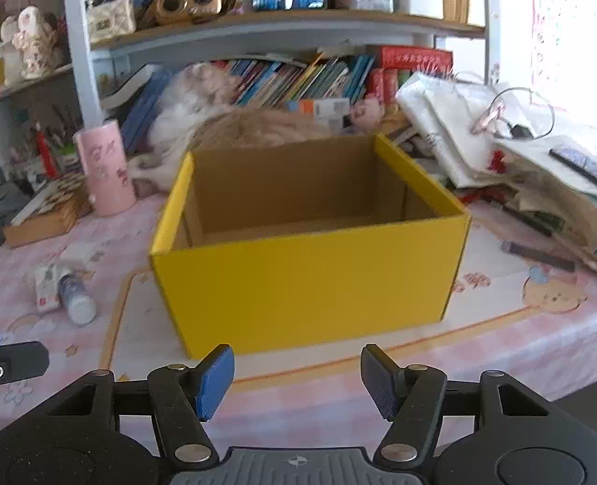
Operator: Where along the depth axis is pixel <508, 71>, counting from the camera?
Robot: 99.0 centimeters.
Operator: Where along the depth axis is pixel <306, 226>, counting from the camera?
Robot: 45.9 centimeters.
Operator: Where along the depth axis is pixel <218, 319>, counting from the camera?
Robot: 26.0 centimeters.
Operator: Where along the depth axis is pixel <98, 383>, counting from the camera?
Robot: 7.2 centimeters.
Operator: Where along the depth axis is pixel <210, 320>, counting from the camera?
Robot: 26.0 centimeters.
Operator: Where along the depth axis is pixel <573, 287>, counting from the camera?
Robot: 33.3 centimeters.
